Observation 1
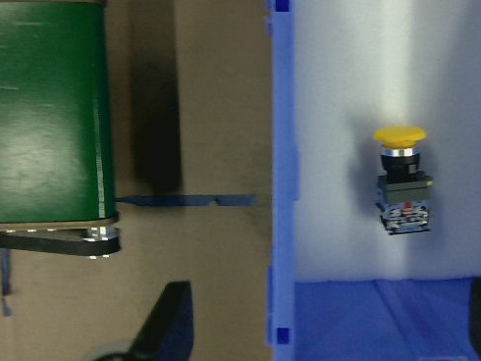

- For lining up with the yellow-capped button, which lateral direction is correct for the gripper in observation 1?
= right
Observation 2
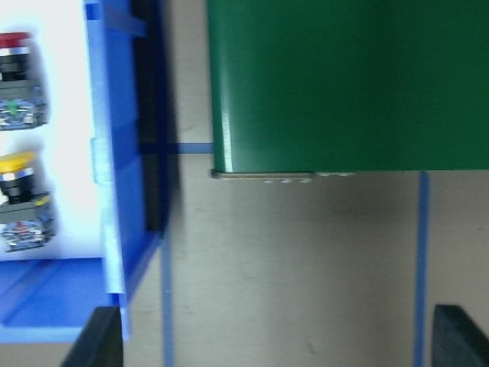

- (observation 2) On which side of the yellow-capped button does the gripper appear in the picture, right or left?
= right
